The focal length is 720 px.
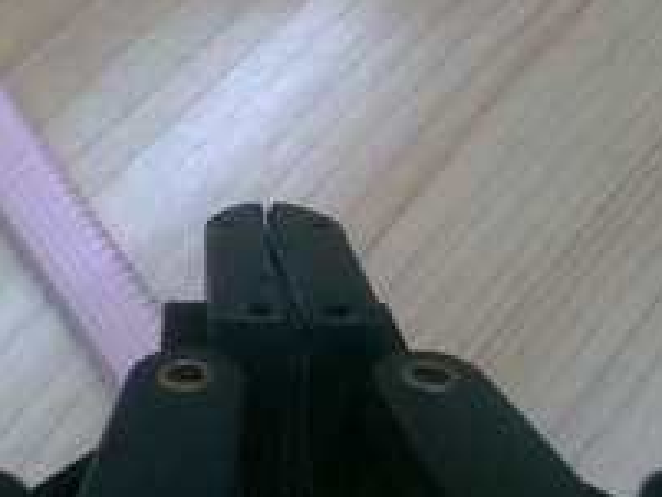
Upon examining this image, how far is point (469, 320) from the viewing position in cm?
12.2

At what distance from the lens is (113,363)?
103 millimetres

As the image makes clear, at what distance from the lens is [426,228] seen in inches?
4.94

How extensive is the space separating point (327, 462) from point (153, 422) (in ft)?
0.084

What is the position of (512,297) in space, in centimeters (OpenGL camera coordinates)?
(3.0, -0.8, -12.6)

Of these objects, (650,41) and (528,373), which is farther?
(650,41)

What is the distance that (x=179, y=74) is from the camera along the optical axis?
12.3 cm

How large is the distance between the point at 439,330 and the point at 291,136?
41 mm

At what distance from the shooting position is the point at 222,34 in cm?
12.7

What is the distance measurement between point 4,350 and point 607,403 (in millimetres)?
97

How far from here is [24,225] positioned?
10.8 centimetres

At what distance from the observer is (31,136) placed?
4.42 inches

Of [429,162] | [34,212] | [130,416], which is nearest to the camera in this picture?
[130,416]

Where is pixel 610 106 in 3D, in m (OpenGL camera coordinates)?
(0.051, 0.026, -0.142)

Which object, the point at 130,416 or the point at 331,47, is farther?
the point at 331,47

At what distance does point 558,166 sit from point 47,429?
9.8 cm

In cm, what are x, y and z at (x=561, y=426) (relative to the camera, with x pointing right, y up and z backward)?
(3.7, -2.9, -12.1)

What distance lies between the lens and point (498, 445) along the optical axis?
0.068 meters

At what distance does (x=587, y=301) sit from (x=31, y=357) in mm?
92

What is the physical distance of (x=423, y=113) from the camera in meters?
0.132

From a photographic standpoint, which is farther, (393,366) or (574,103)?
(574,103)

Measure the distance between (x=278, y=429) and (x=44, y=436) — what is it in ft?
0.134

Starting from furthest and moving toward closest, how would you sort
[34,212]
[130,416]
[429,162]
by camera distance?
[429,162]
[34,212]
[130,416]
